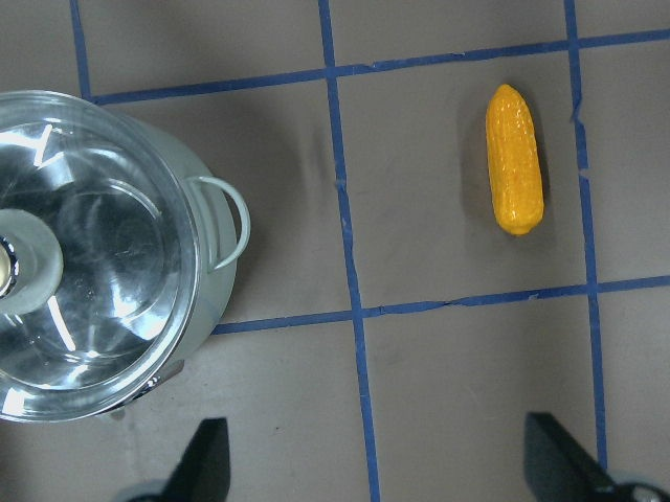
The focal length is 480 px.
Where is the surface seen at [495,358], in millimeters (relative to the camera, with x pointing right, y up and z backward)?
(156, -112, -488)

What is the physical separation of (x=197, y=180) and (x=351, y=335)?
0.223 meters

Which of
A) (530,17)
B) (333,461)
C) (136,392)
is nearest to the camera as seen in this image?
(136,392)

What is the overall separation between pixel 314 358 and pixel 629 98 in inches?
15.76

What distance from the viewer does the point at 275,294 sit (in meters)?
0.485

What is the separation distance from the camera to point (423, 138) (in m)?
0.472

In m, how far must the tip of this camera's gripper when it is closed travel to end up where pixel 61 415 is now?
0.306

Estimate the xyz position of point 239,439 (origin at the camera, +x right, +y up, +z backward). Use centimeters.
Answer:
(-10.5, -19.7, -49.7)

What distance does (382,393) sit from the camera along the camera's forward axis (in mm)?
492

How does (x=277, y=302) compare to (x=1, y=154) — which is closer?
(x=1, y=154)

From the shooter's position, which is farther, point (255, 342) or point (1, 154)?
point (255, 342)

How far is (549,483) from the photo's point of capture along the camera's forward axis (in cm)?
12.8

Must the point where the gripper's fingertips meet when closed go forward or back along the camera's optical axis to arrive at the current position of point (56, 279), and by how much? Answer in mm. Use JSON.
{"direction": "forward", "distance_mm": 159}

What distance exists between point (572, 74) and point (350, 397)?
0.386 m

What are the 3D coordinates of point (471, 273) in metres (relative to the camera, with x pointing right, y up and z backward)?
(0.130, -0.026, -0.482)

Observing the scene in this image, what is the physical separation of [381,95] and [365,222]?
123mm

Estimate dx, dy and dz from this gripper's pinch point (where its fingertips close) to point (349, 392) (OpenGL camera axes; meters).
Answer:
(-0.003, -0.088, -0.332)

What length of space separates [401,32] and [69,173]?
0.326 m

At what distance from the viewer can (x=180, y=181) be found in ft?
1.136

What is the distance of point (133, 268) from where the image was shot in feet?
1.435

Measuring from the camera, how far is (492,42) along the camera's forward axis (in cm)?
46.4

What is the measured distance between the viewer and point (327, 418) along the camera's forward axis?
1.621 ft

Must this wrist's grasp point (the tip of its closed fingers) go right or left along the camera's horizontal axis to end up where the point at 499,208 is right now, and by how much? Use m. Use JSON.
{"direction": "right", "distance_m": 0.136}

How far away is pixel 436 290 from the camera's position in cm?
48.3

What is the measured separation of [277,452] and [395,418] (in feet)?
0.411

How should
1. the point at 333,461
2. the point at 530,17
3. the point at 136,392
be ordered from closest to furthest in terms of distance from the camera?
the point at 136,392 → the point at 530,17 → the point at 333,461
